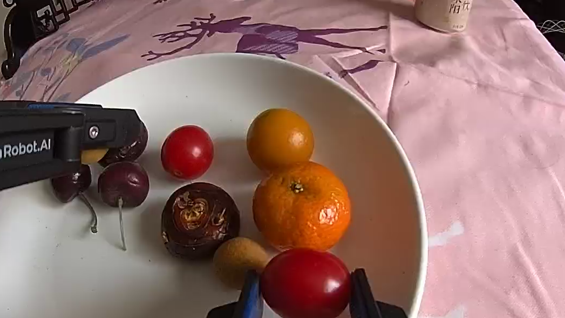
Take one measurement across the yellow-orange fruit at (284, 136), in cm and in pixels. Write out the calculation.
Actual size ≈ 3.5 cm
Edge pixels: (247, 148), (310, 128)
Apparent size = √((310 − 247)² + (148 − 128)²) = 66 px
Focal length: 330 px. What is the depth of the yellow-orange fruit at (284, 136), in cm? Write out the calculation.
Distance from the camera = focal length × actual size ÷ apparent size = 330 × 3.5 ÷ 66 = 17.5 cm
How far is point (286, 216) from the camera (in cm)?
13.8
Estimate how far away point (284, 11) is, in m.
0.331
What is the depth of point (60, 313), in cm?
13.7
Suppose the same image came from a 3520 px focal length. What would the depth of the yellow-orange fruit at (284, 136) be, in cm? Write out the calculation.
Distance from the camera = focal length × actual size ÷ apparent size = 3520 × 3.5 ÷ 66 = 186.7 cm
